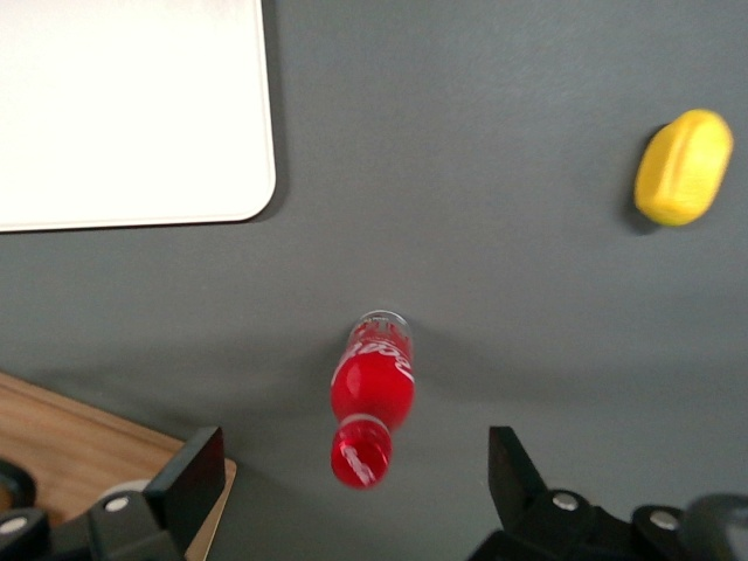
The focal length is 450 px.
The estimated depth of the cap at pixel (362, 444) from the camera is 21.1 cm.
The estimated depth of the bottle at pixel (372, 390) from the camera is 25.7 cm.
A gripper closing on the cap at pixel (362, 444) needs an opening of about 2.7 cm.
